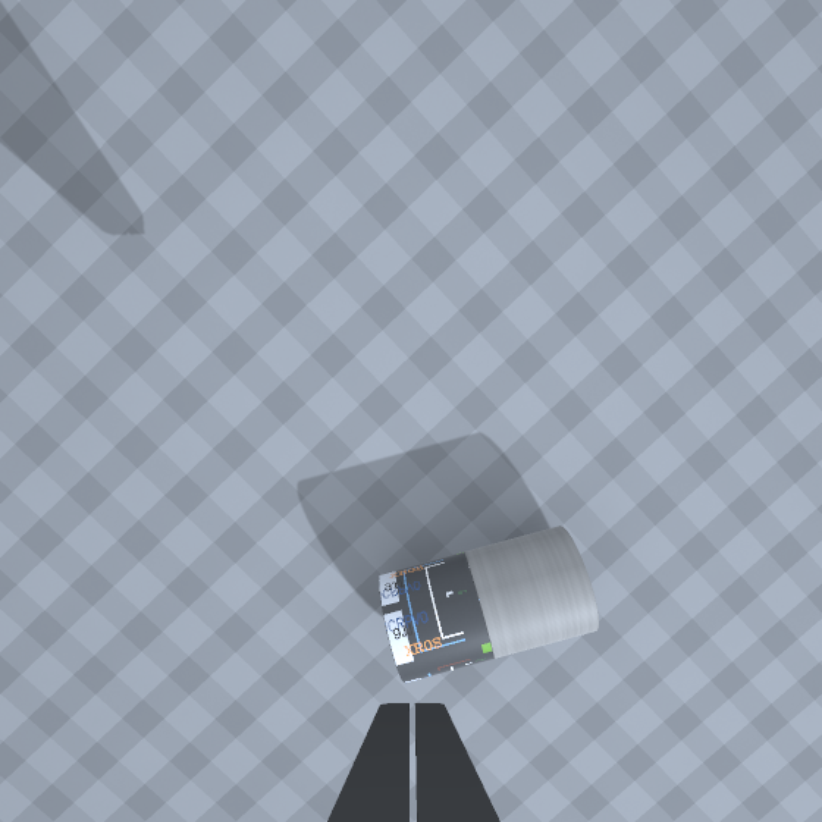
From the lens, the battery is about 16 cm away.
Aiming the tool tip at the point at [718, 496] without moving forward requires 11 cm to the right and 2 cm up.
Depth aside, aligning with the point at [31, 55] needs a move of 12 cm to the left and 16 cm up.
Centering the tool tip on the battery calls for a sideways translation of 2 cm to the right.
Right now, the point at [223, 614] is 11 cm from the gripper tips.
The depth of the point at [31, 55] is 17 cm.
